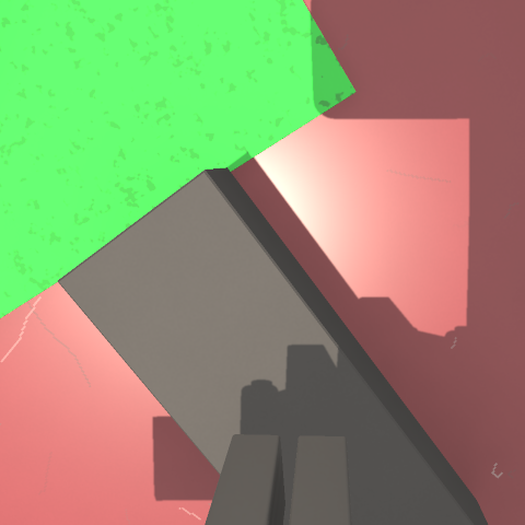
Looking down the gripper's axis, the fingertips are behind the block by 1.4in.
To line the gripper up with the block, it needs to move 0.4in left.
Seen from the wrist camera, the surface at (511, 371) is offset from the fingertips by 2.4in right.
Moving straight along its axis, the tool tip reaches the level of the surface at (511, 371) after 2.6in.
